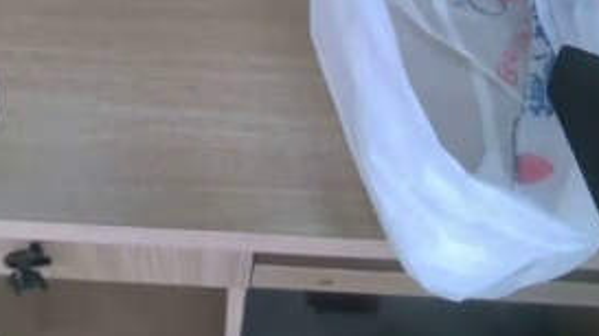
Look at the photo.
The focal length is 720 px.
The camera sees pixel [209, 253] at a depth of four hundred ninety-six millimetres.
A string stretched from pixel [529, 80] to pixel [209, 253] would measure two hundred forty-two millimetres.
The 3D distance between pixel [334, 244] and pixel [360, 106] comes to ninety-three millimetres.
Pixel [560, 196] lies at roughly four hundred thirty-six millimetres from the camera.
Pixel [529, 80] has a depth from the camera of five hundred nine millimetres.
Pixel [334, 244] is at a depth of four hundred forty-nine millimetres.
Pixel [181, 189] lies at roughly four hundred forty-four millimetres from the camera.
The distance from the camera to pixel [220, 280] is five hundred forty-seven millimetres.
